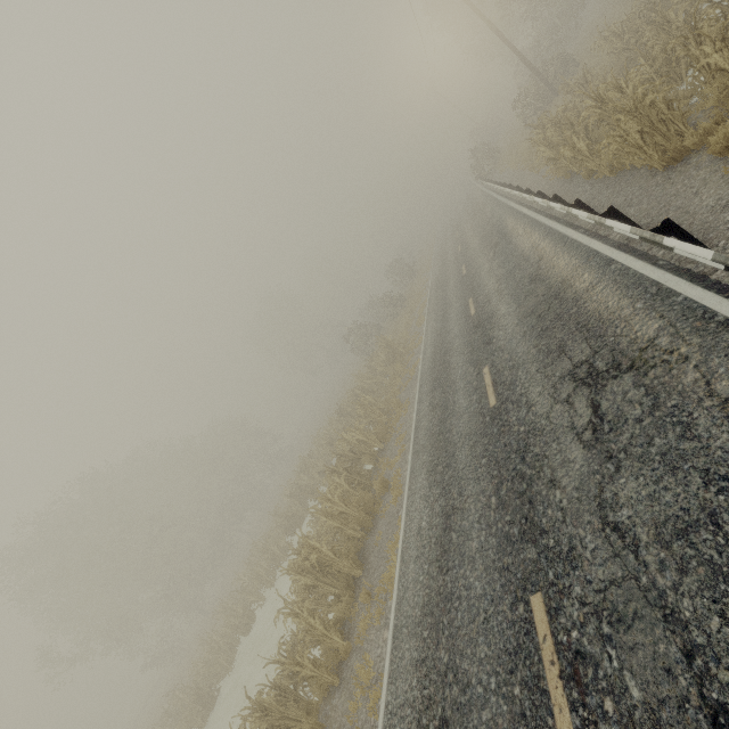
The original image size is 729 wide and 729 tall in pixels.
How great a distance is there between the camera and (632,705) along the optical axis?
3.01 meters

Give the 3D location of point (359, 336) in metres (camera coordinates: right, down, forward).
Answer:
(-0.49, -2.66, 34.75)

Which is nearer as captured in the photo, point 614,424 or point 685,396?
point 685,396

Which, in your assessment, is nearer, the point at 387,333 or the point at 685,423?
the point at 685,423

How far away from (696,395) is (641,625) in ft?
8.11

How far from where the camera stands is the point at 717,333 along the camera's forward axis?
432cm

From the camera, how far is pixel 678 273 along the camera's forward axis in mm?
5473

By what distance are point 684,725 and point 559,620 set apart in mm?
1291

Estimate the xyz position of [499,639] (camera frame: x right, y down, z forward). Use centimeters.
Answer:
(167, 340, 450)

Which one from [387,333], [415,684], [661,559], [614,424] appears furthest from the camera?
[387,333]

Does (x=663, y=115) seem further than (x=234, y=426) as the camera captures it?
No

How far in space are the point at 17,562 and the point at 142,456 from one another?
13427 millimetres

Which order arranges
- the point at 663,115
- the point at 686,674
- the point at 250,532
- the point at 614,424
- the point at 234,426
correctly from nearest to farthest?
the point at 686,674
the point at 614,424
the point at 663,115
the point at 250,532
the point at 234,426

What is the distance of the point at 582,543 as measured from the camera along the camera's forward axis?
4.22 meters

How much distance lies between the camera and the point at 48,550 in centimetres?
2706

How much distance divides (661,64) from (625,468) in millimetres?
11715

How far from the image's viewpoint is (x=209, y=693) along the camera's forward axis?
55.7ft

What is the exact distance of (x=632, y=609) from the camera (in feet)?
11.1

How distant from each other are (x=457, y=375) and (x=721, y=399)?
728 cm

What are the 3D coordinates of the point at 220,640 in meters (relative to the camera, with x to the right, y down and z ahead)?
(-7.49, 14.35, 18.94)
